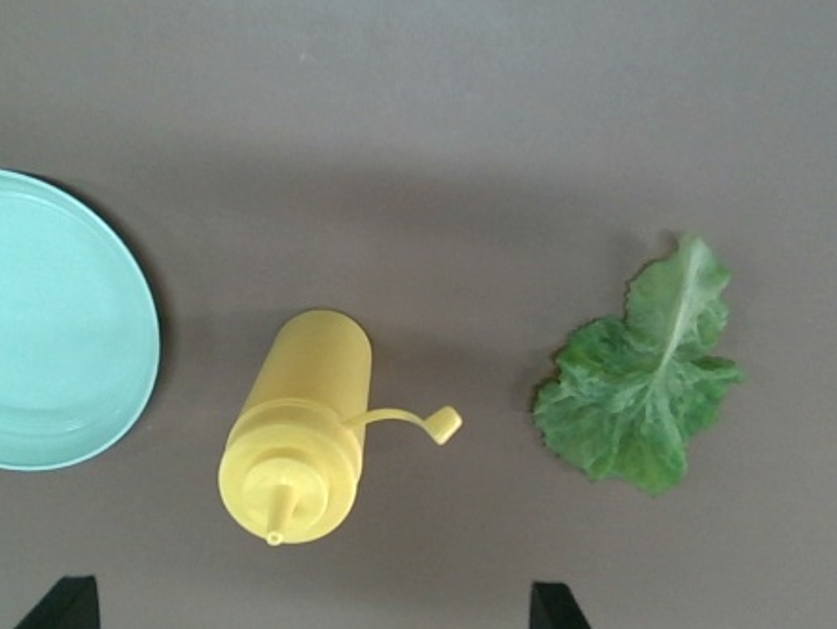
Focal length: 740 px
Which way should I push the yellow plastic squeeze bottle at [292, 461] to get it closer to the leaf: left or right, from the camera's view?
right
If you're looking at the leaf in the image and want to look at the yellow plastic squeeze bottle at [292, 461] next, which way do you shift your gaze, left or right?
left
